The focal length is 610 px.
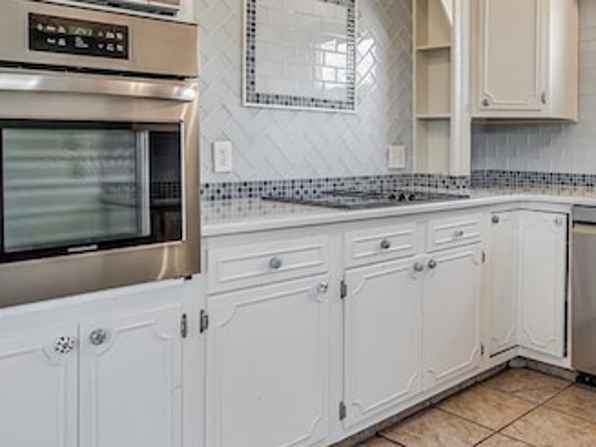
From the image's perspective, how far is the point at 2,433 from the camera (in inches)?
64.8

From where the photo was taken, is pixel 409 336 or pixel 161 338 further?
pixel 409 336

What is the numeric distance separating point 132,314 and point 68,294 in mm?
190

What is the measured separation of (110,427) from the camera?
1797 mm

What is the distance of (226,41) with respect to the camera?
8.66ft

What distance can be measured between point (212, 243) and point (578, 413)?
183 cm

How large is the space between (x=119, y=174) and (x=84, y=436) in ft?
2.22

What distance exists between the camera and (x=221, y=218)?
2.12m

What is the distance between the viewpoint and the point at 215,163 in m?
2.65

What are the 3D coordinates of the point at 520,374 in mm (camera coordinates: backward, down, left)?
(-3128, 785, -1156)

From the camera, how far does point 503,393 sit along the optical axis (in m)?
2.92

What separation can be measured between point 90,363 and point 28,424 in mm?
179

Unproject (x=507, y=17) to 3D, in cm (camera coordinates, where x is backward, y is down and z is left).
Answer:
(-316, -114, -115)

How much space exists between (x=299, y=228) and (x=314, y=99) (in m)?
1.02

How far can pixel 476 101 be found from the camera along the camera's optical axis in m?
3.24

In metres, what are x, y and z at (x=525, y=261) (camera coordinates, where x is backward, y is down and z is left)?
(-3.04, 0.20, -1.17)

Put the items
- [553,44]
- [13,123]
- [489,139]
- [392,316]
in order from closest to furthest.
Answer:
1. [13,123]
2. [392,316]
3. [553,44]
4. [489,139]

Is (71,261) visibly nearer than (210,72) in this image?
Yes

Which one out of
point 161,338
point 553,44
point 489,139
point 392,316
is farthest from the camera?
point 489,139

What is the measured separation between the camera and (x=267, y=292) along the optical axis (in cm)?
209

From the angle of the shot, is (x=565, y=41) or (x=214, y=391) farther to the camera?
(x=565, y=41)

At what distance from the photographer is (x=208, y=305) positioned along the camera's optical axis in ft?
6.43

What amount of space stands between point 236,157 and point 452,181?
1.24 meters
